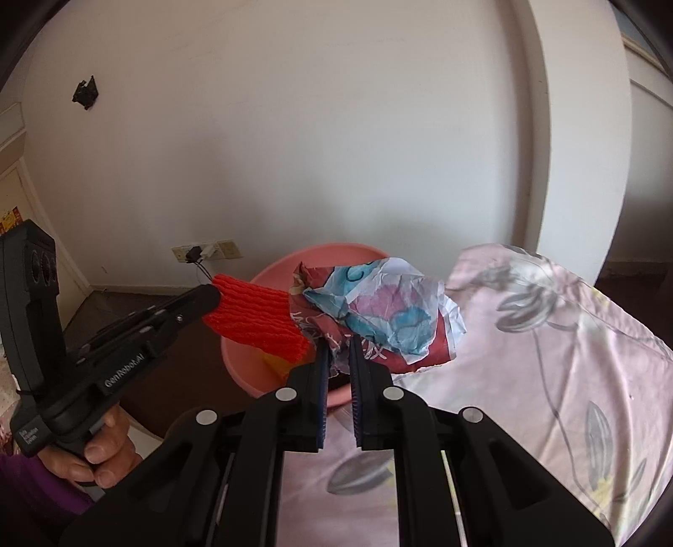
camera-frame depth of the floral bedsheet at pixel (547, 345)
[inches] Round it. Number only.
8
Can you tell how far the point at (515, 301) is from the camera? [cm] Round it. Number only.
24
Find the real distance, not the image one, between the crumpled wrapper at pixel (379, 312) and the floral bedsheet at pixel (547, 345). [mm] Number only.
208
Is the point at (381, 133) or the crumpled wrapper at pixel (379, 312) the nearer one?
crumpled wrapper at pixel (379, 312)
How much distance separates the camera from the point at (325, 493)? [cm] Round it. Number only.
16
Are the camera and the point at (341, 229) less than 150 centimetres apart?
yes
